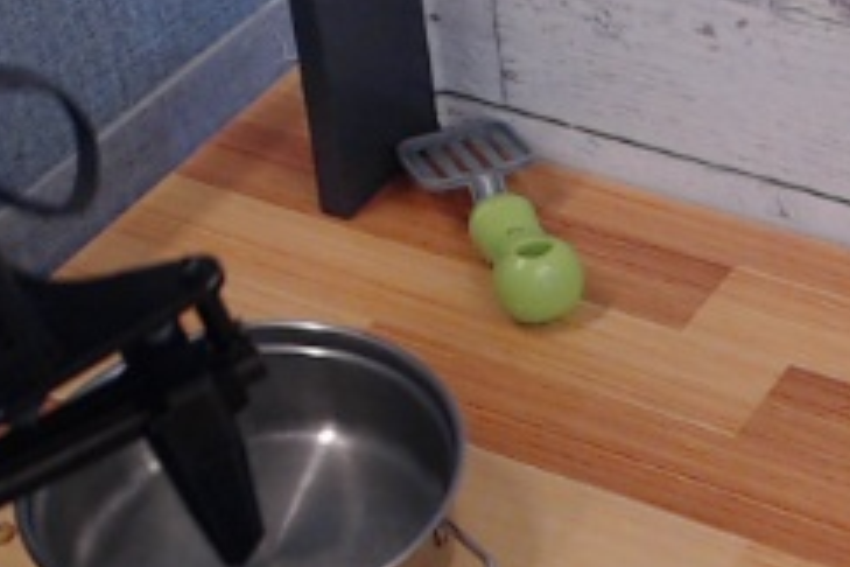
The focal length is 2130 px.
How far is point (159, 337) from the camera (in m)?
0.44
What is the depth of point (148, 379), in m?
0.44
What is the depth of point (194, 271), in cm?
43.4
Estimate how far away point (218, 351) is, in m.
0.45
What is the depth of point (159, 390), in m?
0.44
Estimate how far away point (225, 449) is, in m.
0.45
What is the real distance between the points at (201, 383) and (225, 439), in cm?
1.6
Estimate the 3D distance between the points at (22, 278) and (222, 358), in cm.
4.5
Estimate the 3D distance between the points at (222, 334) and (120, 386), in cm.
2.4
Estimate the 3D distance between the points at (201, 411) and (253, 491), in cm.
2.7
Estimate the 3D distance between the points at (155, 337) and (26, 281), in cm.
3.1
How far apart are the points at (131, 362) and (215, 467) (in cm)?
2.8
